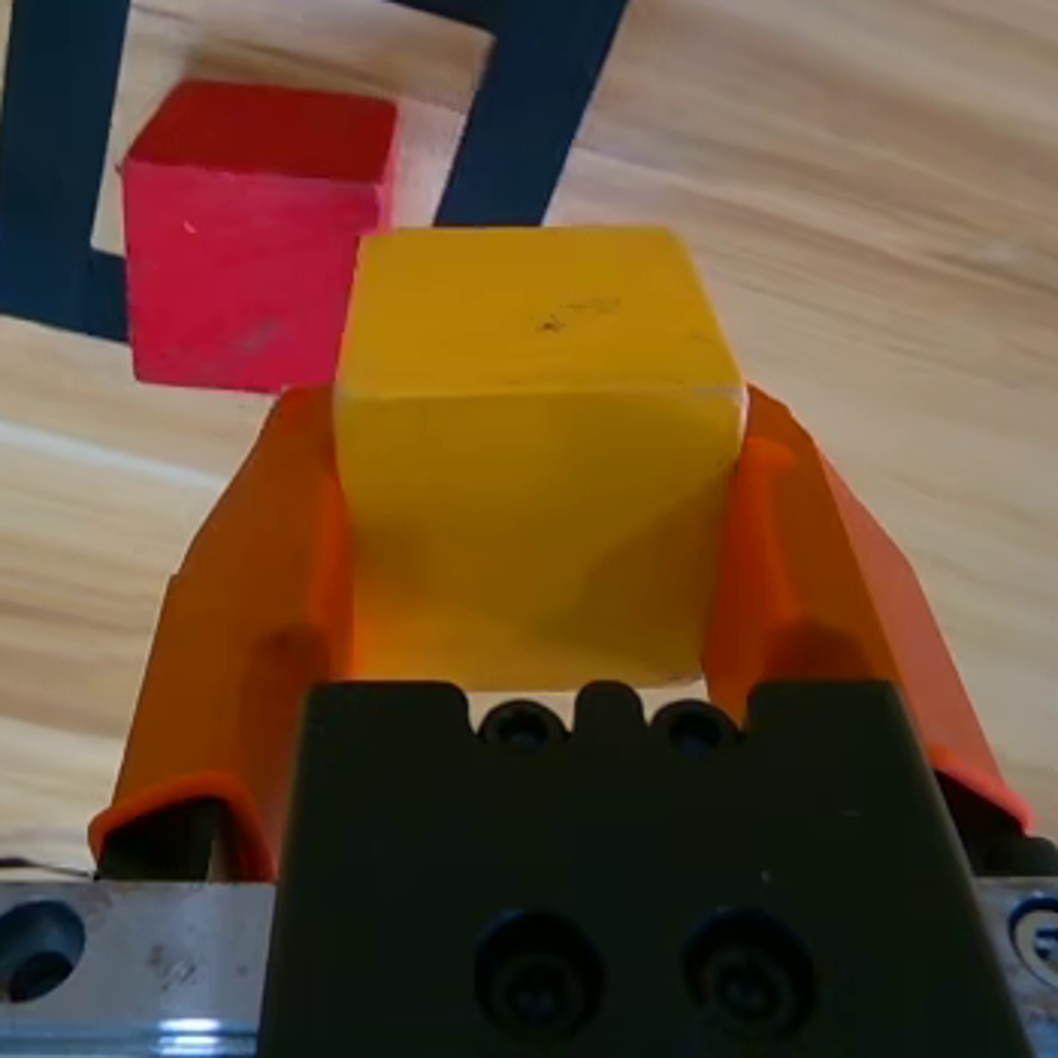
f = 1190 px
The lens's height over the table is 21 cm.
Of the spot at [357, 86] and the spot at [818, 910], the spot at [357, 86] is lower.
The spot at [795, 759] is 15 cm above the table.
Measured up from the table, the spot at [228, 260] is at 4 cm.
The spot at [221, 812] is 15 cm above the table.
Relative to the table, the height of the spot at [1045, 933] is 16 cm.
